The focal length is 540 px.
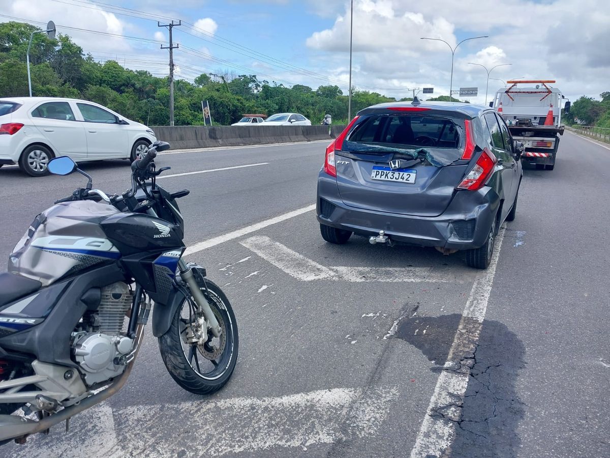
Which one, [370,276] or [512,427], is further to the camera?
[370,276]

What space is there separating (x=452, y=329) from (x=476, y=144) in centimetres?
202

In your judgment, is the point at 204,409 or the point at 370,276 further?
the point at 370,276

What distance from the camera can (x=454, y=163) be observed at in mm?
5230

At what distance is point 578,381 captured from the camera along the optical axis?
11.4 feet

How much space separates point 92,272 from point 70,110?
9722mm

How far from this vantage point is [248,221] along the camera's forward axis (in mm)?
7410

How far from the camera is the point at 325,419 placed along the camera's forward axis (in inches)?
119

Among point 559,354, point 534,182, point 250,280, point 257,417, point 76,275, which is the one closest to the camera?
point 76,275

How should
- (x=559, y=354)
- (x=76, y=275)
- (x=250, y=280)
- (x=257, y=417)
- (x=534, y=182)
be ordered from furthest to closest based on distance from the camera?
(x=534, y=182) > (x=250, y=280) > (x=559, y=354) > (x=257, y=417) > (x=76, y=275)

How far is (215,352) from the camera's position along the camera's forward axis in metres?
3.32

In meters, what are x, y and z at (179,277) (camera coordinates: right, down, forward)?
(-0.69, 0.27, 2.98)

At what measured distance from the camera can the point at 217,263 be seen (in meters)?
5.54

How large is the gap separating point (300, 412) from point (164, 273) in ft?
3.64

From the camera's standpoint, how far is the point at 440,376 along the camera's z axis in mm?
3508

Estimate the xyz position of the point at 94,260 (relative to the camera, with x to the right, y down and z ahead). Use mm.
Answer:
(-1003, 149, 2570)

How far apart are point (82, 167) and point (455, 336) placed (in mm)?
10293

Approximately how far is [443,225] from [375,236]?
27.7 inches

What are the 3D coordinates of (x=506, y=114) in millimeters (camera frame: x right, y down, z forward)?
(7207, -4081, 19266)

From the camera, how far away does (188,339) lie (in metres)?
3.07

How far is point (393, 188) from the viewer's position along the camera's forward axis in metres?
5.37

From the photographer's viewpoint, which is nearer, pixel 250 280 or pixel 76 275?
pixel 76 275

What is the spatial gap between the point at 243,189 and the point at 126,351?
736 centimetres
